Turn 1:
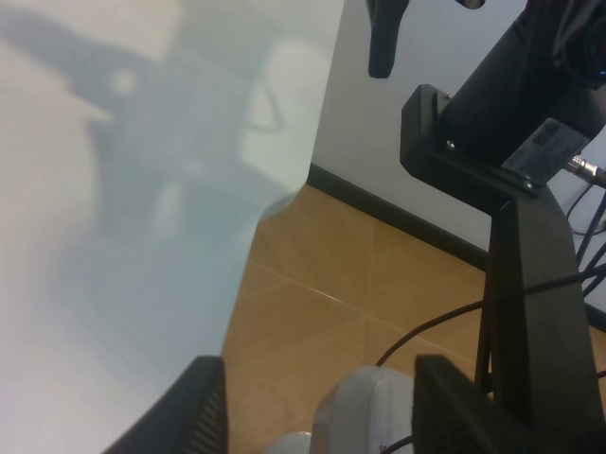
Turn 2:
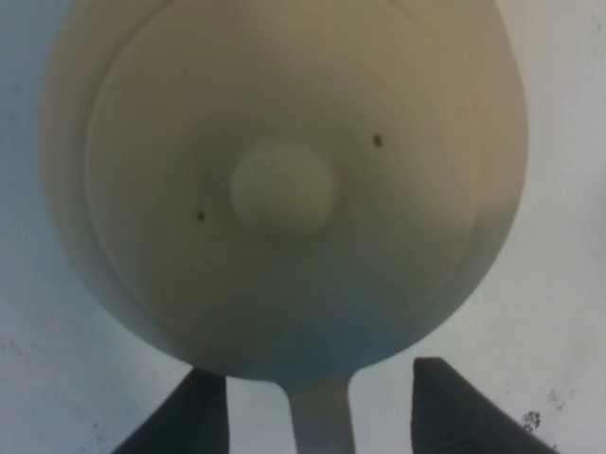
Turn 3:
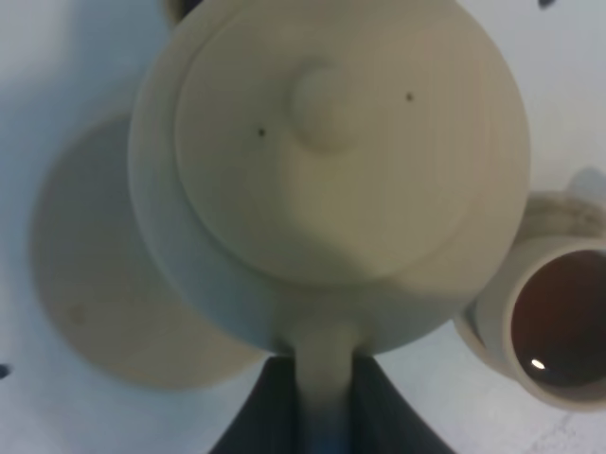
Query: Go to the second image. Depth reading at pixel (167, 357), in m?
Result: 0.165 m
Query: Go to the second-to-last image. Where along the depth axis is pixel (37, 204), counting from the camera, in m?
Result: 0.149 m
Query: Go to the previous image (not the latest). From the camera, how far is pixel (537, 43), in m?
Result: 0.143 m
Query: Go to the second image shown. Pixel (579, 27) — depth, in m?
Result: 0.142 m
